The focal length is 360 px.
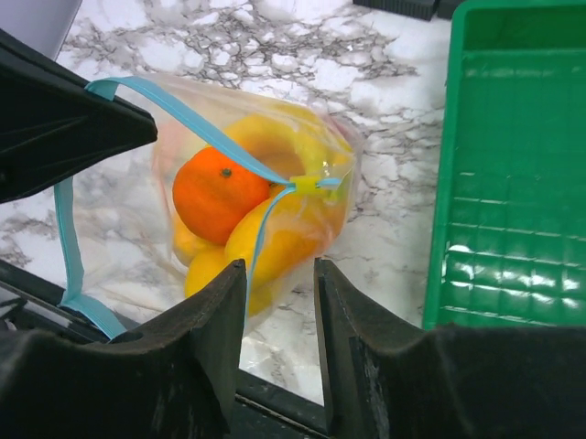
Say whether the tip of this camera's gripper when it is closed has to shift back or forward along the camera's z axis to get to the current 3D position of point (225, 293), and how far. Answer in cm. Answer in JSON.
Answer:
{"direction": "back", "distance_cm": 4.1}

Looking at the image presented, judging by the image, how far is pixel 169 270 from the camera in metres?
0.439

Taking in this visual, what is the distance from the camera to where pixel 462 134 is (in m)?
0.378

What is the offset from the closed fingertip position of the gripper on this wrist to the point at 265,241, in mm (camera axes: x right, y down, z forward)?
(-13, -7, 84)

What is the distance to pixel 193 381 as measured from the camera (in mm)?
76

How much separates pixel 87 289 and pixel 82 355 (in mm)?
496

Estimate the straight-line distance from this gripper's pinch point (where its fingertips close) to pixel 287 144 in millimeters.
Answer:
120

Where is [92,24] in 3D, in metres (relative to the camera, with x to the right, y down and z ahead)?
(-0.321, -0.313, 0.560)

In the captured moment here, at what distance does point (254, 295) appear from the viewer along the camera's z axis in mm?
248

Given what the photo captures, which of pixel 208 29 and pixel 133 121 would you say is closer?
pixel 133 121

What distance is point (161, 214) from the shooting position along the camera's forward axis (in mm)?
457

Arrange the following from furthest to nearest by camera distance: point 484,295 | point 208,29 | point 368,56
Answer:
point 208,29 → point 368,56 → point 484,295

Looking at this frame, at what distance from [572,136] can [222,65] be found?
0.413 m

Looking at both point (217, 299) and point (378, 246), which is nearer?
point (217, 299)

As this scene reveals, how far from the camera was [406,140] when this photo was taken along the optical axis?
39.6 centimetres

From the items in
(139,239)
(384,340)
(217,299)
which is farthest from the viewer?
(139,239)

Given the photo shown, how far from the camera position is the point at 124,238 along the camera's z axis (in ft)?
1.524

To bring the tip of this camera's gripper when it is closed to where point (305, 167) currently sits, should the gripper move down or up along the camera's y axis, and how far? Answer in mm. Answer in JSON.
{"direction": "up", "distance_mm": 56}

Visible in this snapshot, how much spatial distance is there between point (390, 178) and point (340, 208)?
0.501 feet

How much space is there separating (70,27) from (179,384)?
2.323ft

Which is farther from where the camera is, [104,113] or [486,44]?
[486,44]

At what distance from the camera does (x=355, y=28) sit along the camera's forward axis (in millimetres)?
440

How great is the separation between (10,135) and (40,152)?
1.4cm

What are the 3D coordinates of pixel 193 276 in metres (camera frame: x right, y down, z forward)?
(-0.079, 0.042, 0.275)

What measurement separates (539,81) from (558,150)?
0.078m

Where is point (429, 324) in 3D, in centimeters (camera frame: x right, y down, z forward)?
(11.2, 8.5, 29.7)

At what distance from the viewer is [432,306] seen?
299 mm
